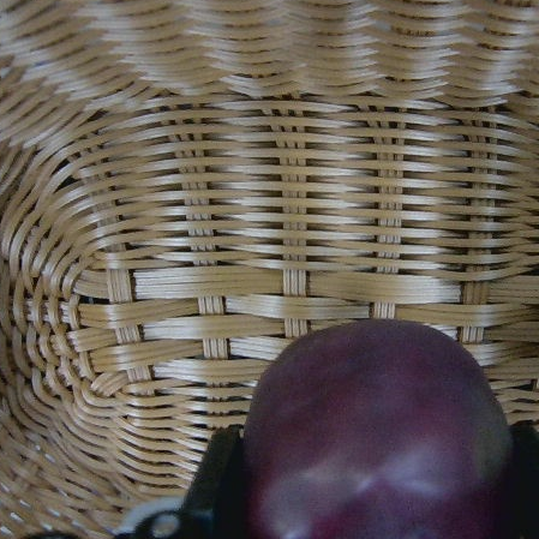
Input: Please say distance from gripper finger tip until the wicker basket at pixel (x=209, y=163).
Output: 4.3 in
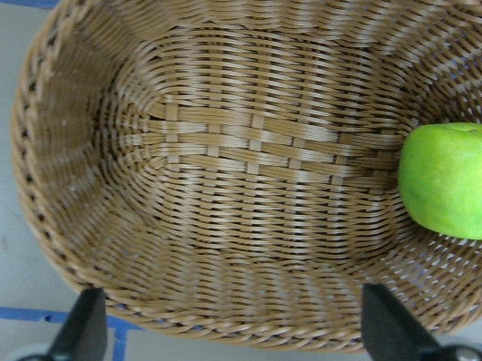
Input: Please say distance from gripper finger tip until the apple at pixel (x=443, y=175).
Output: 6.7 in
